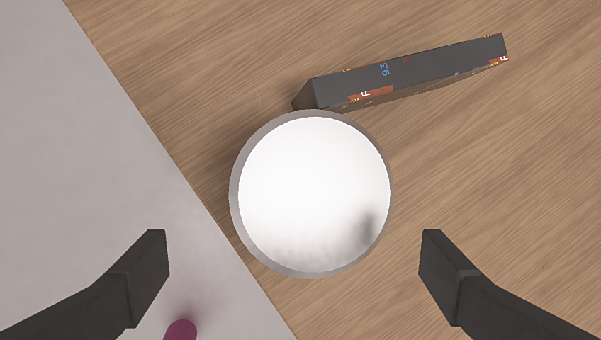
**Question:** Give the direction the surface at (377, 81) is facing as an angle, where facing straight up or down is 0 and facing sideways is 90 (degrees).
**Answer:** 0°.

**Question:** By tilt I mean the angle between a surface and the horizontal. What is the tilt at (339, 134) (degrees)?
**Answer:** 0°.

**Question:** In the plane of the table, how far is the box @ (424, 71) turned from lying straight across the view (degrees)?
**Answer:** 16°.

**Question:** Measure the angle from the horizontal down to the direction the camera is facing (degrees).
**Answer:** 79°.

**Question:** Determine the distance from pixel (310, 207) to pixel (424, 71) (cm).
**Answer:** 12cm.

